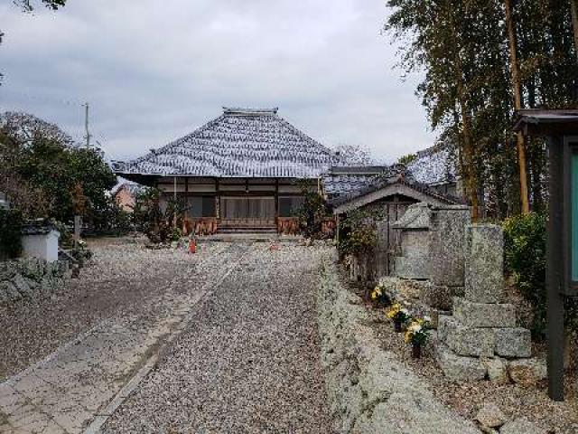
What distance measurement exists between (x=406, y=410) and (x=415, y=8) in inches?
355

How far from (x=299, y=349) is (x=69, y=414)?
312 centimetres

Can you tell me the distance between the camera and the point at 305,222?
65.8 feet

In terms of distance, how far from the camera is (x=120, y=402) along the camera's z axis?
17.0 feet

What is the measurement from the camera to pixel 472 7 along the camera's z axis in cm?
892

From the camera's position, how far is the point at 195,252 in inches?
706

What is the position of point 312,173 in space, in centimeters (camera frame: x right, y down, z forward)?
(123, -225, 2497)

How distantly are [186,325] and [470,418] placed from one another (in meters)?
5.62

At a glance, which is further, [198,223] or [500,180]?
[198,223]

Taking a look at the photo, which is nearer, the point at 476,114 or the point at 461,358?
the point at 461,358

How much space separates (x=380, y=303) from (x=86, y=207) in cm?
2056

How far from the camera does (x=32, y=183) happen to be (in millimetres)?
21812

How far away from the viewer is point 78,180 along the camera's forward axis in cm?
2416

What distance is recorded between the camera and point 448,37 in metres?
9.42

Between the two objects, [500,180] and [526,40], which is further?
[500,180]

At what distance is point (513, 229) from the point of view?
20.7ft

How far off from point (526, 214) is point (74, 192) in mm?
18590

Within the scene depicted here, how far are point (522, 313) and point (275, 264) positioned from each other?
395 inches

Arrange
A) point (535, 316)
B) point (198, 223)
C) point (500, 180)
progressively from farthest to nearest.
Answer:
point (198, 223), point (500, 180), point (535, 316)

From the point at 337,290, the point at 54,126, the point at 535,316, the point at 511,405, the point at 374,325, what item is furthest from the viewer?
the point at 54,126

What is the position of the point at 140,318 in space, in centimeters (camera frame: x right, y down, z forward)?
(-267, 183, 873)

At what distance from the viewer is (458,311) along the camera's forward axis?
14.1 ft

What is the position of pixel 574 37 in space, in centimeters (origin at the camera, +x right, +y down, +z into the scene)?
(472, -296, 803)
